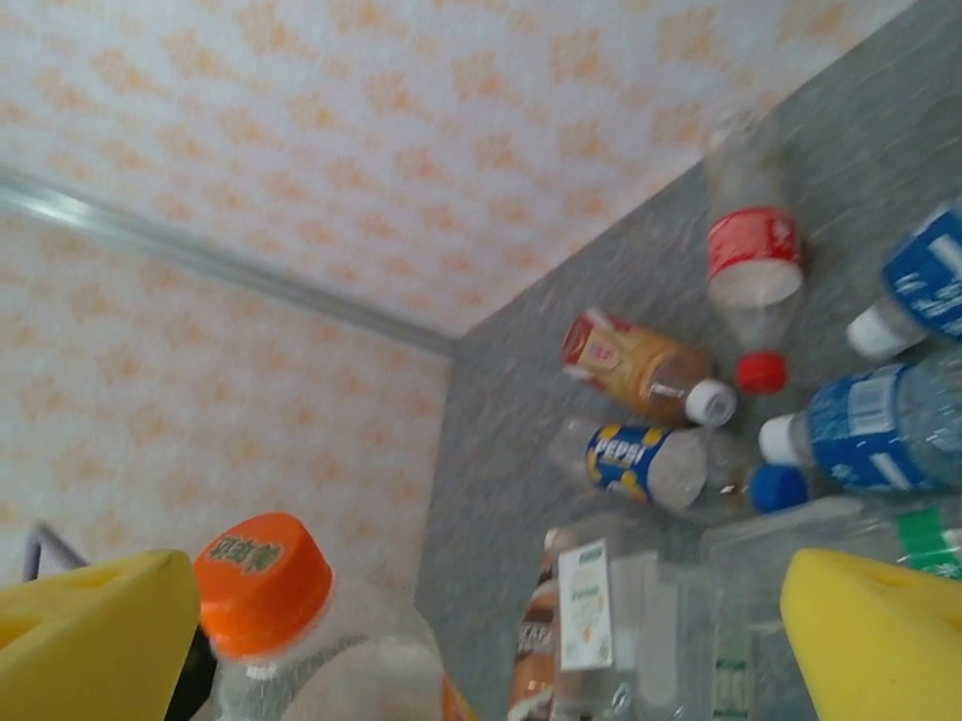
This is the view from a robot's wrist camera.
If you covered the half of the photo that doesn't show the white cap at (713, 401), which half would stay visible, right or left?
right
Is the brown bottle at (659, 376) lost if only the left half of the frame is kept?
yes
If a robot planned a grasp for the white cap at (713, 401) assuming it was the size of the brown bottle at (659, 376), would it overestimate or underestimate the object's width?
overestimate
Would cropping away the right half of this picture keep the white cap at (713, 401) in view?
no
